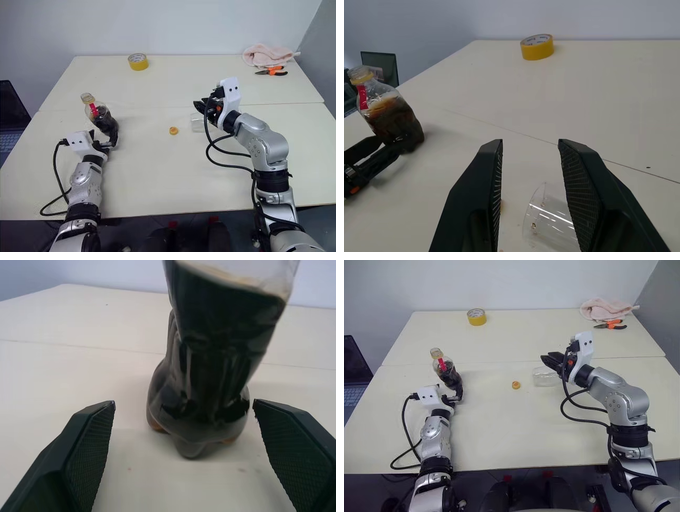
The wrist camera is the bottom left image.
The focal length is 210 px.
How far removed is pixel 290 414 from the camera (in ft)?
0.247

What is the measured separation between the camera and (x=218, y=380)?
0.242 feet

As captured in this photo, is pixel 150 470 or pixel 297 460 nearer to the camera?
pixel 297 460

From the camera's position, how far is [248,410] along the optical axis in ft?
0.406

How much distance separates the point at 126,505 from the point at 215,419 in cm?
5.1

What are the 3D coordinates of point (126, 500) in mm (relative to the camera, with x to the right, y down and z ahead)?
(-17, 47, 85)

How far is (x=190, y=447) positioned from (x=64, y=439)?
0.060 meters

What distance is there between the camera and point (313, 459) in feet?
0.207

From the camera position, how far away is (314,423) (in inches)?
2.77

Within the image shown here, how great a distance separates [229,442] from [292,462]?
1.64 inches

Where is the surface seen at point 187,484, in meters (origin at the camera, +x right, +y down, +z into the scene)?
(0.009, 0.045, 0.096)

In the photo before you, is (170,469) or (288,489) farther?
(170,469)

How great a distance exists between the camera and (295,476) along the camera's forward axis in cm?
7.0

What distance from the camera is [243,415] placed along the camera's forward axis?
0.096m

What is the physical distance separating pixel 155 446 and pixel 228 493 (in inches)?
1.67

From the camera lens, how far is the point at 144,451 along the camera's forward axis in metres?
0.109

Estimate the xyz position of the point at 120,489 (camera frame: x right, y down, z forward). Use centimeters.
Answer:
(-2.0, 4.4, 8.9)

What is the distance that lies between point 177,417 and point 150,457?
1.18 inches

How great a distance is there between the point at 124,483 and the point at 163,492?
18 millimetres

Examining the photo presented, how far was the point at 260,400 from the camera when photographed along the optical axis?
0.318 feet
